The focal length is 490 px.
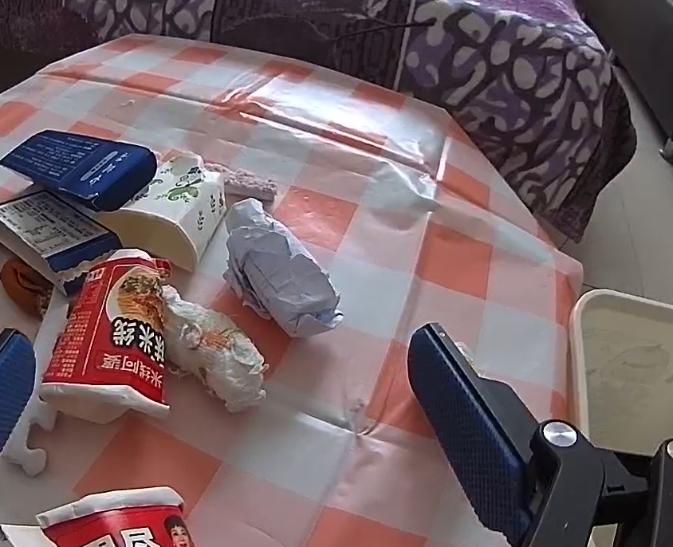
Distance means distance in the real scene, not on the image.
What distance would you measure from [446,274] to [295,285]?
125mm

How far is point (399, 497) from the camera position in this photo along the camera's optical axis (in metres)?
0.236

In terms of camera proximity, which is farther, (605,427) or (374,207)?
(605,427)

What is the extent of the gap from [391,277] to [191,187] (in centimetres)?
14.9

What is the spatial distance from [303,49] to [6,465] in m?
0.557

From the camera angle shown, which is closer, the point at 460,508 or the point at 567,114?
the point at 460,508

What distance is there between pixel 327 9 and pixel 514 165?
30.3 cm

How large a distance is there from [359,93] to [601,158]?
13.22 inches

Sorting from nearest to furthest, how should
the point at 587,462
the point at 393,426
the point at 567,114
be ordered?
the point at 587,462 → the point at 393,426 → the point at 567,114

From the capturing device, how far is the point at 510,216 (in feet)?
1.419

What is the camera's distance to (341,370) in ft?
0.933

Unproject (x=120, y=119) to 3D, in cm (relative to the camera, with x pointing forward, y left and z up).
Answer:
(42.1, 20.4, 14.7)

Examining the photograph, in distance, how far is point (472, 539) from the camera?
223mm

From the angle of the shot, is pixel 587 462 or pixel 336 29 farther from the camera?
pixel 336 29

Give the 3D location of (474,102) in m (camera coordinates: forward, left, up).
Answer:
(0.553, -0.173, 0.197)

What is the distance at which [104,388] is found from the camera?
0.670ft

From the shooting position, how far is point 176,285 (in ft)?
1.007

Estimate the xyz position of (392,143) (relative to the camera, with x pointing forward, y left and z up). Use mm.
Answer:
(444, -55, 117)

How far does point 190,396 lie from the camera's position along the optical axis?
0.838 feet

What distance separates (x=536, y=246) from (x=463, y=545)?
0.248 meters

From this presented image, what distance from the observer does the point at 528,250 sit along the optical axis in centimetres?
37.6

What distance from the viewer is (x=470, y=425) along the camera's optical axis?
0.297ft

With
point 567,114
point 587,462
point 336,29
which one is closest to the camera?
point 587,462
